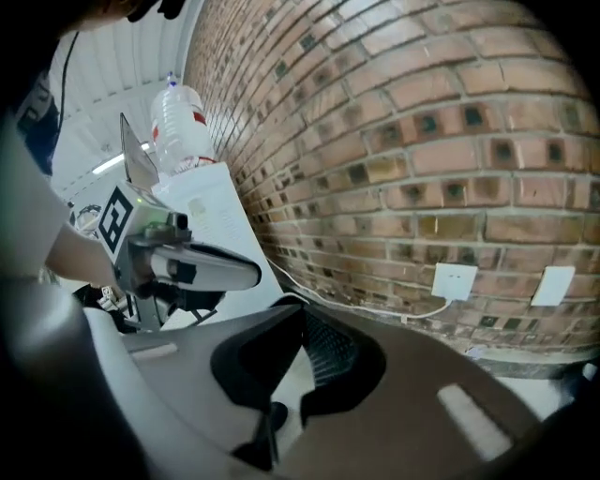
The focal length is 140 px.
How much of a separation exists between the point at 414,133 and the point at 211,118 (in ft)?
3.45

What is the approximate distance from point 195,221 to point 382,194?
1.779 ft

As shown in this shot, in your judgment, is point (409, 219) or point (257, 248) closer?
point (409, 219)

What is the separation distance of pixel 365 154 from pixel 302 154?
17.3 centimetres

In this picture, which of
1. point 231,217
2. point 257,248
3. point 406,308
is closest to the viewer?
point 406,308

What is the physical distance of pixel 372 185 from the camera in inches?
10.39

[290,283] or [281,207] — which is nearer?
[281,207]

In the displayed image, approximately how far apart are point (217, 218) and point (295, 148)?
13.68 inches

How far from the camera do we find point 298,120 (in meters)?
0.30

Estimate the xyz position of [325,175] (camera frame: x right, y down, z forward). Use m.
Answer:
(0.059, -0.155, 0.332)

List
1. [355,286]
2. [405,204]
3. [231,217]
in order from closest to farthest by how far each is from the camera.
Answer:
[405,204]
[355,286]
[231,217]

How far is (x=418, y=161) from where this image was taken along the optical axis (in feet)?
0.60

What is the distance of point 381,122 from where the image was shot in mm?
191

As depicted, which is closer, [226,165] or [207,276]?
[207,276]

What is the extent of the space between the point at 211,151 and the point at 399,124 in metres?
0.66

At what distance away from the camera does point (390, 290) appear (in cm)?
34.0

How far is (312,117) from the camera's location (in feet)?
0.89

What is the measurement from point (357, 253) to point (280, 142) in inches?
15.55

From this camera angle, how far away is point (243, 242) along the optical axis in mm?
519

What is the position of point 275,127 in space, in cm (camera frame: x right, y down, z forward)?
(-8.1, -33.5, 36.0)

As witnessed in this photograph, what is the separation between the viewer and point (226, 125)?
0.55 m

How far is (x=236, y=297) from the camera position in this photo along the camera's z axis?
51.9 centimetres

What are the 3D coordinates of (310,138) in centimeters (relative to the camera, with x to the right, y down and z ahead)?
(2.1, -24.5, 30.6)
